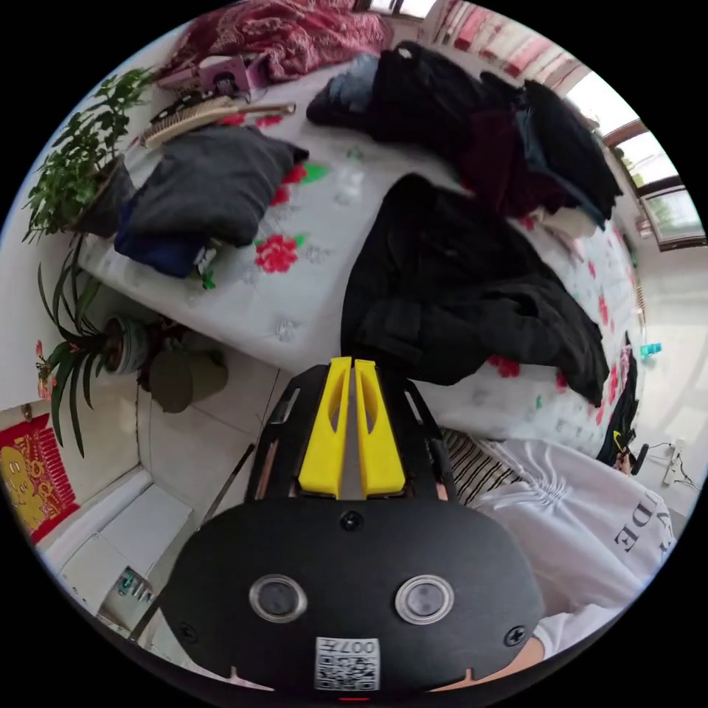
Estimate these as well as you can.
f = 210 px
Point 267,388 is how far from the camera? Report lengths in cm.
approx. 113.3cm
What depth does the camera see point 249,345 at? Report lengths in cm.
approx. 32.7cm
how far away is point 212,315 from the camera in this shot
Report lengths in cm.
approx. 30.9cm
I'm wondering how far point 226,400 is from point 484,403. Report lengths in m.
approx. 1.299m
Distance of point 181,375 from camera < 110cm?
yes
